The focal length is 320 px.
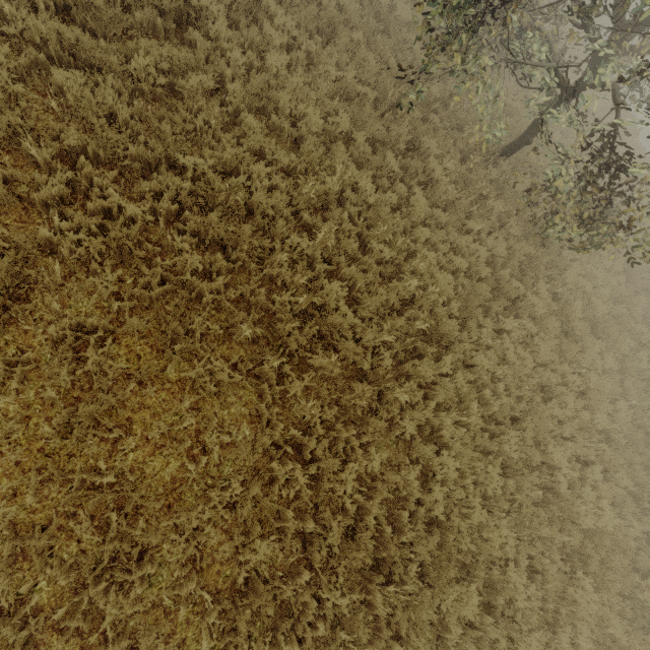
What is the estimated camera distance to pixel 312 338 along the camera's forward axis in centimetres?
572

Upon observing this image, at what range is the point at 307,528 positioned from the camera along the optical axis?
442cm

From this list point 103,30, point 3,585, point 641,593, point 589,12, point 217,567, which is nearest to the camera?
point 3,585

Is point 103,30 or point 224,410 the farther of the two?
point 103,30

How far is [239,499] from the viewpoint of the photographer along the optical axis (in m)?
4.03

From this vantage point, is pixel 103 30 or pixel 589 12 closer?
pixel 103 30

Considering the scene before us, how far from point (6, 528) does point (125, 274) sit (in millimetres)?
3116

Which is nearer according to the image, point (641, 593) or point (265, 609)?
point (265, 609)

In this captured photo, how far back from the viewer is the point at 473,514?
5.75m

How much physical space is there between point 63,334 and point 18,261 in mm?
946

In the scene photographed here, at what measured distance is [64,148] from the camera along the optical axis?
467cm

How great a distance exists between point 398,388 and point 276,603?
353 centimetres

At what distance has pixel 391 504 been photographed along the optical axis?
5.48m

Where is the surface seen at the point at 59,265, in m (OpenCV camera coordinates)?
(-3.53, -0.79, 4.32)

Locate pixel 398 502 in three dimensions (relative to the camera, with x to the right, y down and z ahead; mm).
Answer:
(1259, 3031, 5559)

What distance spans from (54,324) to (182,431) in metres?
2.09

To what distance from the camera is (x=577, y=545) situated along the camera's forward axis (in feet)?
22.0

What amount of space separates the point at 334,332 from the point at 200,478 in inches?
117

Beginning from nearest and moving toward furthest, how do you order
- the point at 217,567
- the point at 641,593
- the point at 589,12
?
the point at 217,567 → the point at 589,12 → the point at 641,593

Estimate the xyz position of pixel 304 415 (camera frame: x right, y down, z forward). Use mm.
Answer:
(-336, 1467, 5246)

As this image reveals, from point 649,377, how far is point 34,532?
51.4 ft

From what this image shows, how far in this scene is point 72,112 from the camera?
491 centimetres

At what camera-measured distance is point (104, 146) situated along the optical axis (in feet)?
15.6
